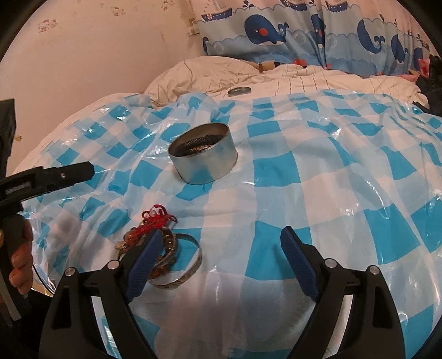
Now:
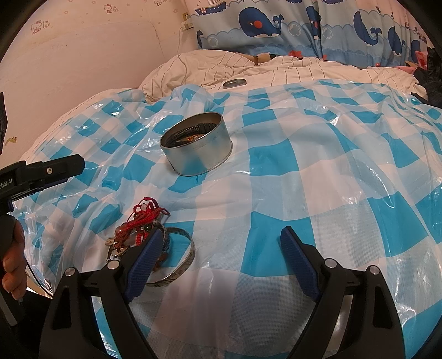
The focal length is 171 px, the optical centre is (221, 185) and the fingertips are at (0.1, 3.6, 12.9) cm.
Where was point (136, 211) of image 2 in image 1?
[145, 217]
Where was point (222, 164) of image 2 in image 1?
[228, 174]
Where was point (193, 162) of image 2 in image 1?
[200, 171]
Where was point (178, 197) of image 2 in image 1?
[186, 204]
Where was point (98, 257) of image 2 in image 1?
[107, 260]
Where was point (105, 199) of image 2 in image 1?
[113, 203]
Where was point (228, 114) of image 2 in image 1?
[234, 124]
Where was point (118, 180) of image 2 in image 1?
[125, 185]
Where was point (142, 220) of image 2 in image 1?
[153, 226]
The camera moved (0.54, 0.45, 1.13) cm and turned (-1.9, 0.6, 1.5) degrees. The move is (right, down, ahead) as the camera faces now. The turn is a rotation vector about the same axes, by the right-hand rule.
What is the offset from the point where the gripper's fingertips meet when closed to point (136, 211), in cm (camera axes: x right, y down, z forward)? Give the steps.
In image 1: (145, 217)
Lens distortion: too large to triangulate
Estimated depth ≈ 18.4 cm
Right of the camera ≈ -10.2 cm
Down from the camera ≈ 3.1 cm
Offset = (right, down, depth) - fingertips = (-10.2, 3.1, 18.4) - (0.1, 3.6, 12.9) = (-10.3, -0.5, 5.5) cm
Is that point where the fingertips would close? no
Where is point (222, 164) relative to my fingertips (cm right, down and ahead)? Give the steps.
In image 1: (228, 174)
Lens distortion: small
Without the rotation = (228, 174) rotated by (1.9, -0.6, -1.5) degrees = (226, 168)
Shift in x = 226 - 222 = 4 px, too small to triangulate
Estimated depth ≈ 21.8 cm
Right of the camera = (x - centre x) · depth / focal length = (222 - 221) · 21.8 / 171 = 0.1 cm
Down from the camera = (y - centre y) · depth / focal length = (164 - 185) · 21.8 / 171 = -2.7 cm
Offset = (right, down, depth) - fingertips = (0.1, -2.7, 21.8) - (0.1, 3.6, 12.9) = (0.0, -6.3, 8.9) cm
Is that point where the fingertips would close? no
